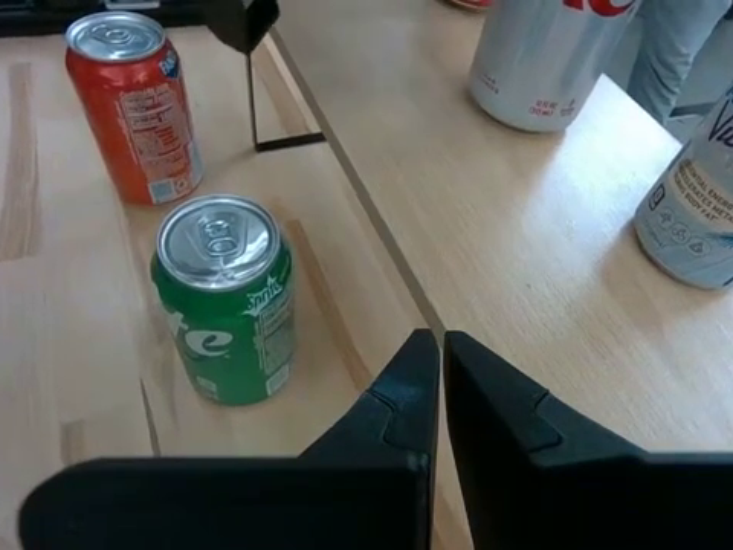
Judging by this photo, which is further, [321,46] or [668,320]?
[321,46]

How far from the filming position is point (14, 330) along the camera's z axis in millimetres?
321

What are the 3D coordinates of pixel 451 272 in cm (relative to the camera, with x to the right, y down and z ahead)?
(3.5, -0.1, 20.2)

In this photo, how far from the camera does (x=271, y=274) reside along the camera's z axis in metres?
0.224

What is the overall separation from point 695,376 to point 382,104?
0.193m

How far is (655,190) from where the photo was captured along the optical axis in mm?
210

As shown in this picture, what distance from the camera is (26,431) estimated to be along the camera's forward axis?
0.942 feet

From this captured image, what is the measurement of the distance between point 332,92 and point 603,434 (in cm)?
23.7

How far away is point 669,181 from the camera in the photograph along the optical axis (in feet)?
0.653

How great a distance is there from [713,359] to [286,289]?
0.185 m

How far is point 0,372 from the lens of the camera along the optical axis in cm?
30.5

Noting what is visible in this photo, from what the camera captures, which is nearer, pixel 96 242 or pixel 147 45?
pixel 147 45

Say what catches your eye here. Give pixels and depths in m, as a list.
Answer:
- green Sprite can (225, 298): 0.215 m

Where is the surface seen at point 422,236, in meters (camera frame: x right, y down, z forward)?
(0.024, -0.017, 0.212)

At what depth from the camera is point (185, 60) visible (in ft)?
1.668

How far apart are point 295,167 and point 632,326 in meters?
0.315

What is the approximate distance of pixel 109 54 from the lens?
0.979ft

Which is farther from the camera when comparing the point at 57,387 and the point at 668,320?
the point at 57,387
